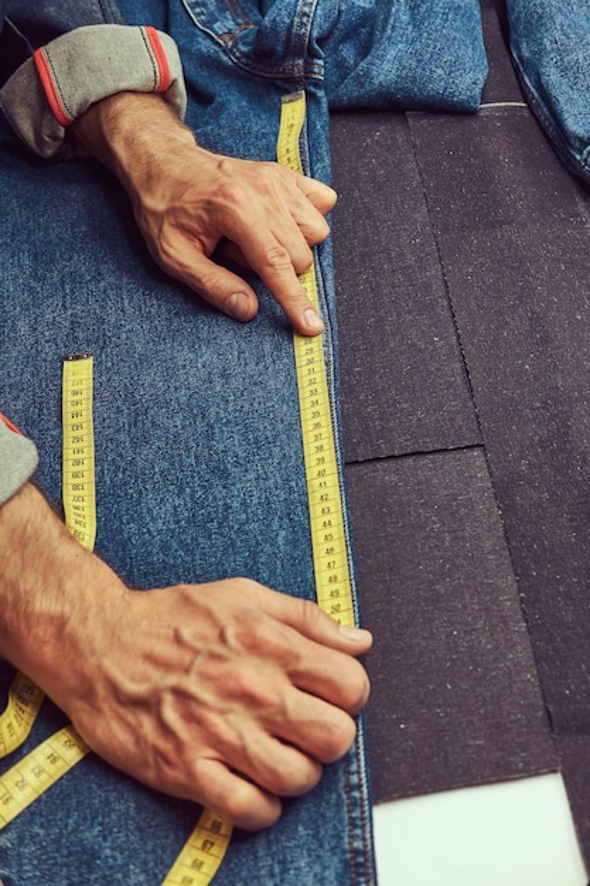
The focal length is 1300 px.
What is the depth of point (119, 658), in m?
0.850
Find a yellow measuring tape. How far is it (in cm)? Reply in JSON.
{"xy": [316, 423], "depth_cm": 97.9}
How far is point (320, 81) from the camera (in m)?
1.158
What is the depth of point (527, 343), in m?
1.035
